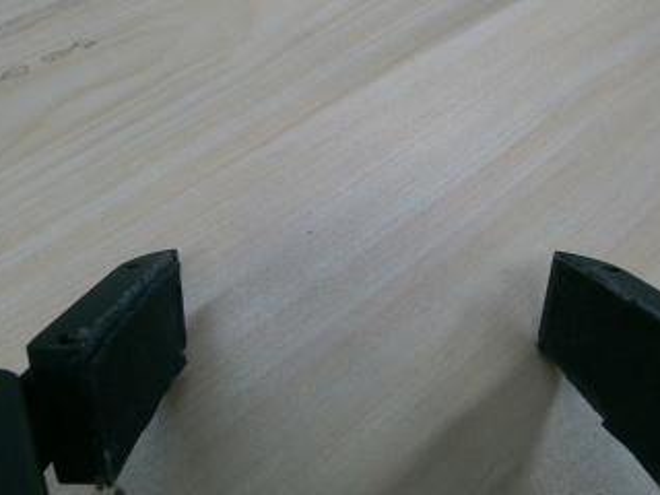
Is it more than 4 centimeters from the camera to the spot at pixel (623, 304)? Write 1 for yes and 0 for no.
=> 1
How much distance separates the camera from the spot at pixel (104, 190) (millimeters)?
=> 125 millimeters, roughly.
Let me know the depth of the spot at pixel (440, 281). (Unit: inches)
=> The camera is 4.4 inches from the spot at pixel (440, 281).
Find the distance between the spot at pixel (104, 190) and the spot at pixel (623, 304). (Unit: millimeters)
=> It's about 125 millimeters.
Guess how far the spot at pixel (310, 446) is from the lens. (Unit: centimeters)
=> 9.5 centimeters or so.
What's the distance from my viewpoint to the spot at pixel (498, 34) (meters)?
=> It's 0.157 meters away.
